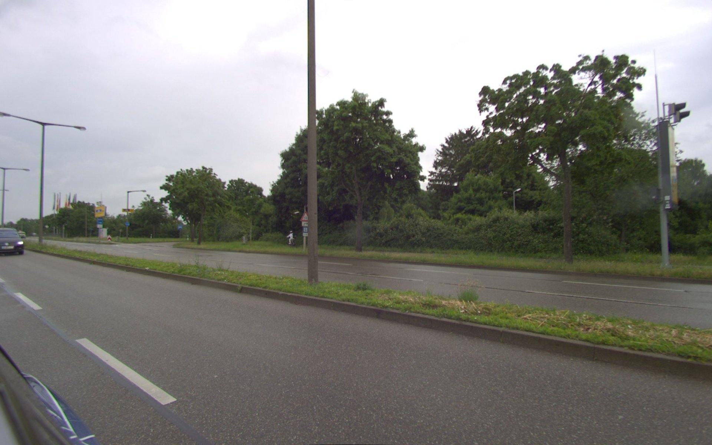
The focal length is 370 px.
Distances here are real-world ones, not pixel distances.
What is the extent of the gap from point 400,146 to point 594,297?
54.9ft

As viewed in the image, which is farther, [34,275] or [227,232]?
[227,232]

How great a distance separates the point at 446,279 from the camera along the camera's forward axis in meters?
12.0

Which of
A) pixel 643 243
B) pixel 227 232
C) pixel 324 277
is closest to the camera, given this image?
pixel 324 277

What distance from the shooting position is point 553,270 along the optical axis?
604 inches

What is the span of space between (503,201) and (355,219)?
55.7 feet

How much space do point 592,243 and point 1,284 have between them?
2557 centimetres

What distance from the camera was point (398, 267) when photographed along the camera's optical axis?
1723 cm

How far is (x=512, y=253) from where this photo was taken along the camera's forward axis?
22741mm

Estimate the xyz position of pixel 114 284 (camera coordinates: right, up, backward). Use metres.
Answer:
(-6.64, -1.73, -10.41)

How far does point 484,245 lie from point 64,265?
23.0 m

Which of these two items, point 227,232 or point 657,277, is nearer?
point 657,277

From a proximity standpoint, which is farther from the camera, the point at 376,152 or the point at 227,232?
the point at 227,232

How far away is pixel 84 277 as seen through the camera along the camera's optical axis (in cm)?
1232

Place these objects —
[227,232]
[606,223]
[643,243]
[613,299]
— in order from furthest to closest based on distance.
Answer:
1. [227,232]
2. [643,243]
3. [606,223]
4. [613,299]

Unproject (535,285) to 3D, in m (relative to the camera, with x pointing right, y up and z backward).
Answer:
(5.36, -1.80, -10.71)

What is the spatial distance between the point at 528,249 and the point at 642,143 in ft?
26.7

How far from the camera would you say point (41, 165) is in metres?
29.7

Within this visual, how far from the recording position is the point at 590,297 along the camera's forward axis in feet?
27.3

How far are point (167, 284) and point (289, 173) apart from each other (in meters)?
25.7

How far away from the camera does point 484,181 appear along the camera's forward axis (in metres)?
39.1

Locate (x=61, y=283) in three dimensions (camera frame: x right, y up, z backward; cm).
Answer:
(-866, -180, -1107)

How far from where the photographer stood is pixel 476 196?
38.4 meters
